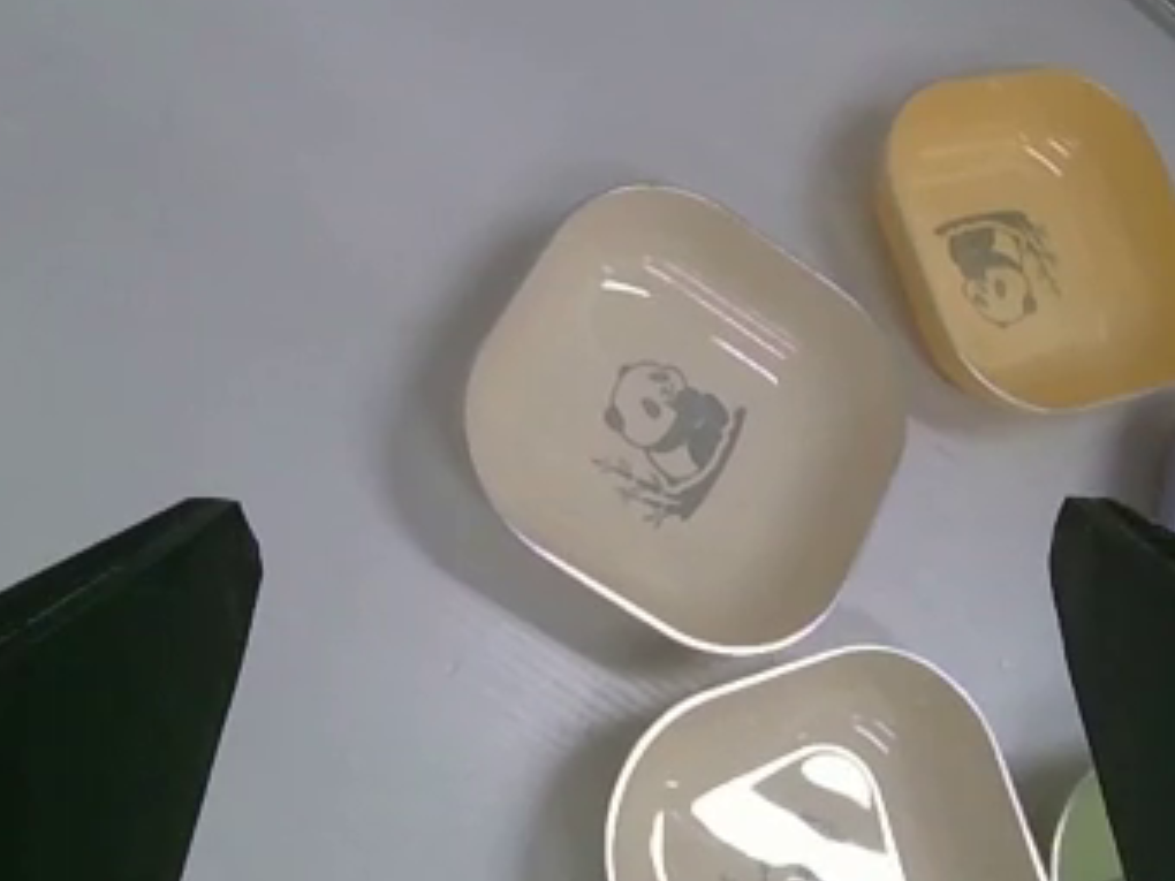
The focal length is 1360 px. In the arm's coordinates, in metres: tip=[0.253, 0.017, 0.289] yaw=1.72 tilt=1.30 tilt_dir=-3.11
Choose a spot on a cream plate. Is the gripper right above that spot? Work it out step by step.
Cream plate: pixel (824, 875)
Where the gripper would land: (301, 774)
Offset right in the image ≈ 0.169 m
Offset up in the image ≈ -0.025 m
Image right, in the arm's axes = (cos(yaw), sin(yaw)) = (cos(1.72), sin(1.72)) = (-0.149, 0.989)
Image up, in the arm's axes = (-sin(yaw), cos(yaw)) = (-0.989, -0.149)
Move = offset right * image right + offset up * image up = 0.169 * (-0.149, 0.989) + (-0.025) * (-0.989, -0.149) = (0.000, 0.171) m
New position = tip + move = (0.253, 0.017) + (0.000, 0.171) = (0.253, 0.188) m
Length of the move = sqrt(0.000^2 + 0.171^2) = 0.171 m
Lined up (within 0.02 m)? 0.171 >= 0.02, so no
